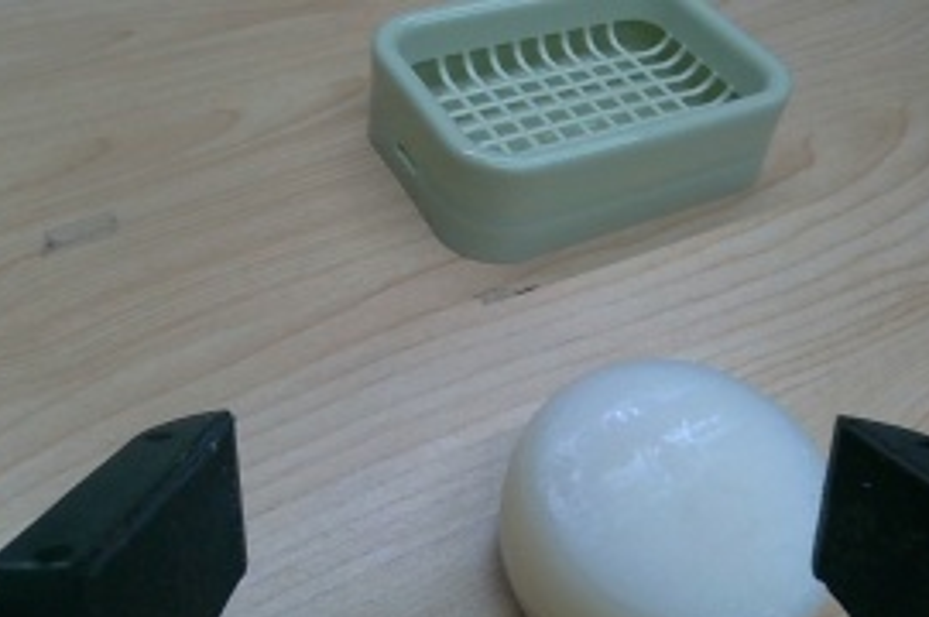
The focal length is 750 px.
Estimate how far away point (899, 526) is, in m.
0.079
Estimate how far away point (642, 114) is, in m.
0.250
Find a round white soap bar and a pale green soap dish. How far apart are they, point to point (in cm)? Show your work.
Round white soap bar: pixel (663, 481), depth ≈ 14.0 cm
Pale green soap dish: pixel (574, 114), depth ≈ 24.1 cm
Difference across the image ≈ 11.0 cm
Depth difference = 24.1 - 14.0 = 10.1 cm
Straight-line distance = √(difference across the image² + depth difference²) = √(11.0² + 10.1²) = 14.9 cm
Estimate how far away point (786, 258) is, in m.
0.235
